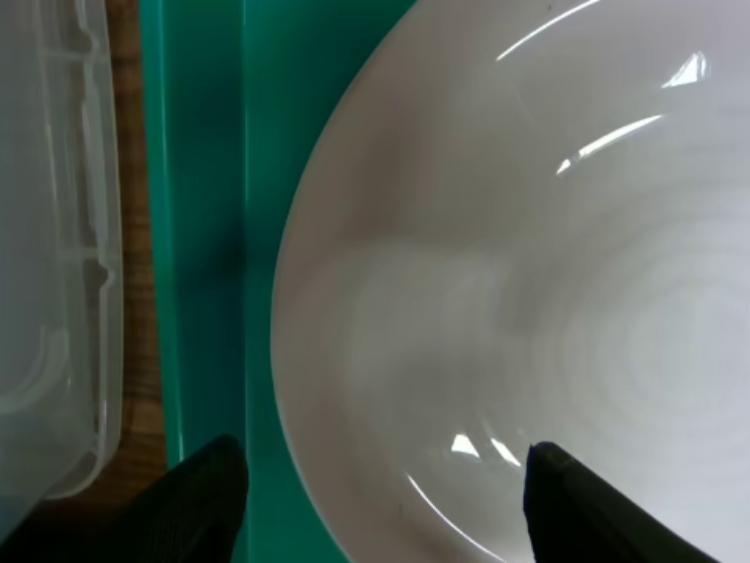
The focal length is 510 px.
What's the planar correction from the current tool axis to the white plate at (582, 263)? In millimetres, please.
right: 44mm / up: 27mm
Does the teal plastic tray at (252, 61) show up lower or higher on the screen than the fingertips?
higher
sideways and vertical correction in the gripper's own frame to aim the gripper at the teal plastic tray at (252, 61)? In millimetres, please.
left: 29mm / up: 67mm
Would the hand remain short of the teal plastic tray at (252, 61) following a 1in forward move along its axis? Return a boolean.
true
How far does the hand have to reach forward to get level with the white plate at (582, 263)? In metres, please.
around 0.032m
